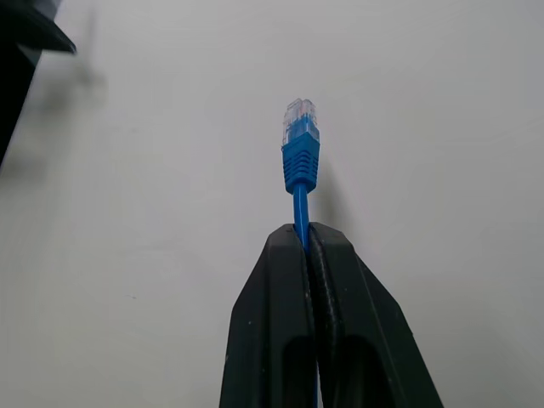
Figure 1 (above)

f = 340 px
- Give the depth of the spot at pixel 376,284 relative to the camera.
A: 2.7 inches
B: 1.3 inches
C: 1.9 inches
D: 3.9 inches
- A
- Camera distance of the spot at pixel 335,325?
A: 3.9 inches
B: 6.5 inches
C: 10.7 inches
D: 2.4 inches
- D
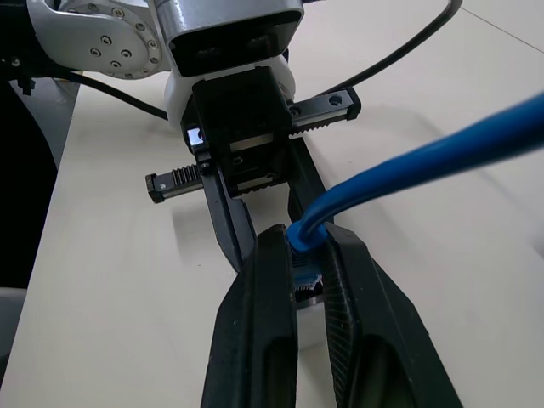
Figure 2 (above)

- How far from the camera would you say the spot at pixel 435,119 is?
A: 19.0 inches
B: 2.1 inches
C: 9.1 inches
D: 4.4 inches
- C
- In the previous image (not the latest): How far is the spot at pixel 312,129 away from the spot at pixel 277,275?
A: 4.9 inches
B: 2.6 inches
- B
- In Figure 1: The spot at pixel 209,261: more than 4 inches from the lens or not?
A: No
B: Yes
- B
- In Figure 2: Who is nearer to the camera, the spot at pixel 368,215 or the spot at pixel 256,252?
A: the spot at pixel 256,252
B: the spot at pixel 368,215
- A
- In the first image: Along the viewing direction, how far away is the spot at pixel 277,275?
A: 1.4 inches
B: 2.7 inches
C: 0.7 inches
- B
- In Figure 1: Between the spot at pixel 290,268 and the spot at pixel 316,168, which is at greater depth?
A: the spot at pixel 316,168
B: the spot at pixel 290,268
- A
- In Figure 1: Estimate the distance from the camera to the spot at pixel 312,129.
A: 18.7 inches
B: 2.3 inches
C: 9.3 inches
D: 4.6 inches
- D
